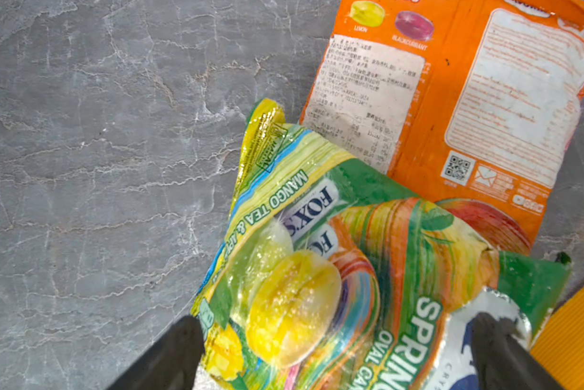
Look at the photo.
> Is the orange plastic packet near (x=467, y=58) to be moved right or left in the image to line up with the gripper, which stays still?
left
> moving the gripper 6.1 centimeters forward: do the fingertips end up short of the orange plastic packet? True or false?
True
